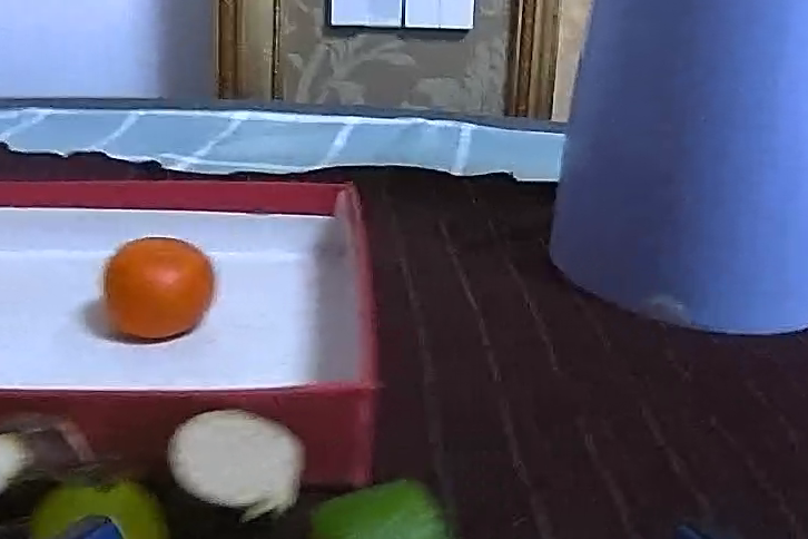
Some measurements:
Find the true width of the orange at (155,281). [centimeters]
Roughly 4.1 centimeters
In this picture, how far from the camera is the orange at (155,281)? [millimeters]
Roughly 287 millimeters
